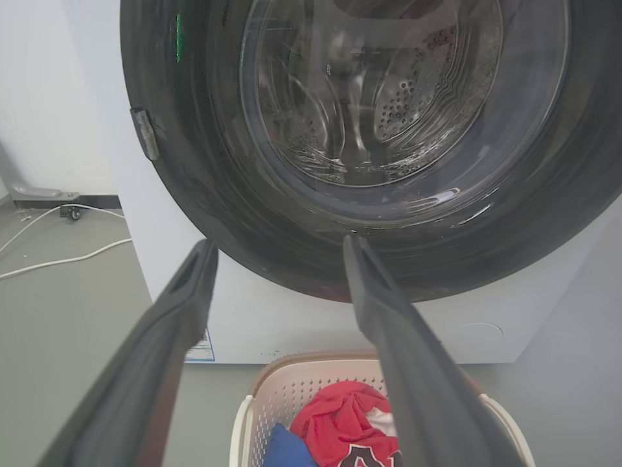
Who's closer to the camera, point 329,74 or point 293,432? Point 329,74.
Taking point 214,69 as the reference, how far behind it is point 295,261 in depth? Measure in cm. 9.7 centimeters.
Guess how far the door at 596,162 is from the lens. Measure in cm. 30.9 centimeters.
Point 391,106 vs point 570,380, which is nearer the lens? Point 391,106.
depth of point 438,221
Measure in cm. 36.8 centimeters.
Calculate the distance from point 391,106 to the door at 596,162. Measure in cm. 20.8 centimeters.
